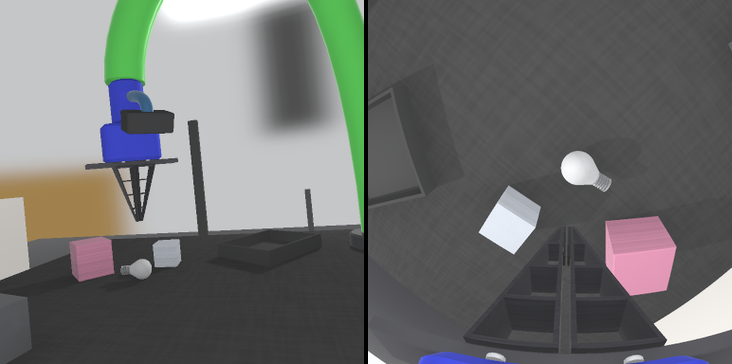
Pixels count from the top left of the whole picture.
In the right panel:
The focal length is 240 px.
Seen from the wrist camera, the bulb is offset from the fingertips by 1.1 cm to the right.
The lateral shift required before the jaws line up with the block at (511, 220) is 4.2 cm to the left.
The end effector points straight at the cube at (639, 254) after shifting 5.3 cm to the right and 3.8 cm down.
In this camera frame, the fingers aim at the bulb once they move up.
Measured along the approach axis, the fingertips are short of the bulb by 4.9 cm.
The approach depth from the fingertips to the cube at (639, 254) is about 2.5 cm.
